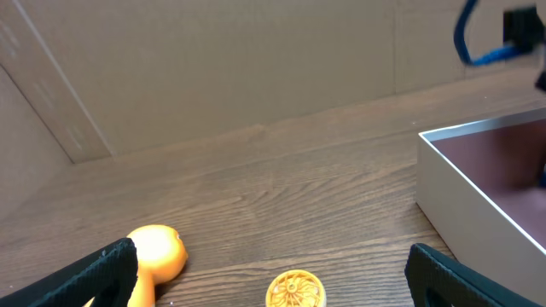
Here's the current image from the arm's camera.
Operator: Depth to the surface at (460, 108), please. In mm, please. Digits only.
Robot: 479
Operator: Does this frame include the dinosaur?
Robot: nope
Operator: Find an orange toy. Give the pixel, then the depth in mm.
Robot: (155, 252), 278 millimetres
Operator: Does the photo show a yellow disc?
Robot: yep
